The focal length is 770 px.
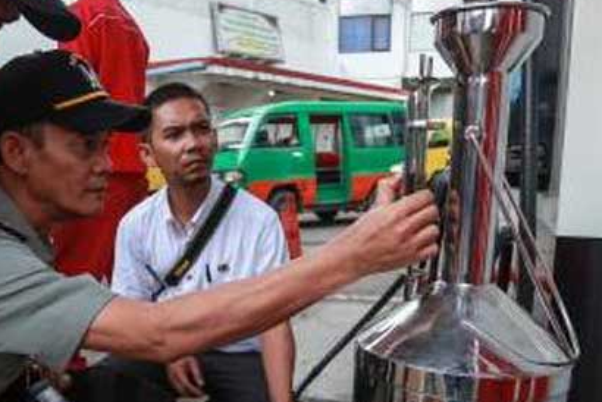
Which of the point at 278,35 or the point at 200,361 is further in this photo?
the point at 278,35

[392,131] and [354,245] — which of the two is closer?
[354,245]

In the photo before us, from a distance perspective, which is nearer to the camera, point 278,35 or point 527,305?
point 527,305

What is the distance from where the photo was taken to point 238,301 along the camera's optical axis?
1.10 m

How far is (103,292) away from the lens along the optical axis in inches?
44.4

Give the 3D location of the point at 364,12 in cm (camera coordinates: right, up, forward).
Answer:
(177, 526, 2143)

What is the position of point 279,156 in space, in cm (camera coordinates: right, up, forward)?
(-27, 57, 969)

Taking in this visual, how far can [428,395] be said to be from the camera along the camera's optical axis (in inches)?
36.2

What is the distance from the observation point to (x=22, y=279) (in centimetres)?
111

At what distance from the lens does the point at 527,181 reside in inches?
47.7

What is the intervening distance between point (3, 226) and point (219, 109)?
13204 millimetres

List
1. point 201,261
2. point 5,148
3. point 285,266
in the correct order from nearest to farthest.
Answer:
point 285,266, point 5,148, point 201,261

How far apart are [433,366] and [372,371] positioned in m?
0.09

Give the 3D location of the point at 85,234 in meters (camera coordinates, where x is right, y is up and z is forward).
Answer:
(-0.71, -0.11, 2.50)

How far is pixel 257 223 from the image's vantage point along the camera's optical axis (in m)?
2.17

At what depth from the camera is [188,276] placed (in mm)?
2163

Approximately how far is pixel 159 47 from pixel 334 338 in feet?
34.0

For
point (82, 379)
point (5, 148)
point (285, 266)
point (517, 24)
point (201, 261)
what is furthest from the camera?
point (201, 261)

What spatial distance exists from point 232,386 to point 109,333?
42.6 inches

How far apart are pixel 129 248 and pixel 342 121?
8584 millimetres

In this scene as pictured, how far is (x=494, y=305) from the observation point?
100 cm

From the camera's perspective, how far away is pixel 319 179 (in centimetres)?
1030

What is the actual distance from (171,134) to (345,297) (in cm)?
293
